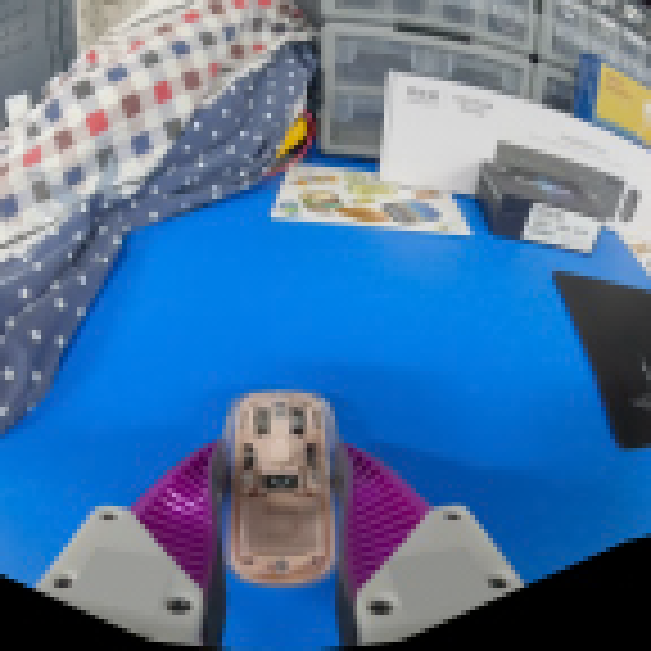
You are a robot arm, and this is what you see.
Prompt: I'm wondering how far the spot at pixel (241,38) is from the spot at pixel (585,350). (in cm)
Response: 47.8

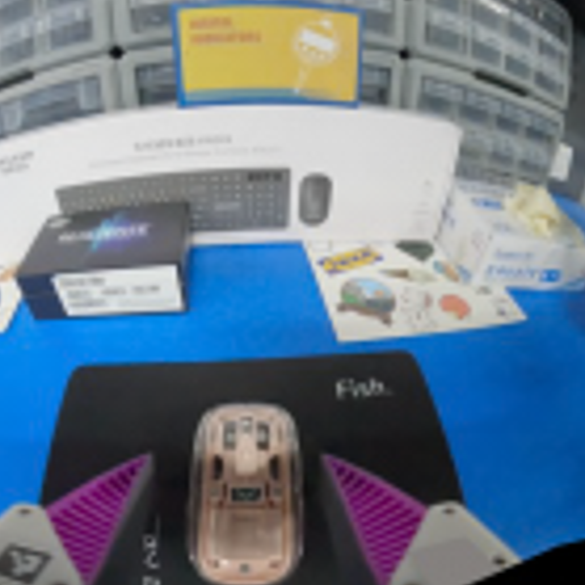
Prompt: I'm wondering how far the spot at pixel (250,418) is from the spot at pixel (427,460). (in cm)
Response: 11.9

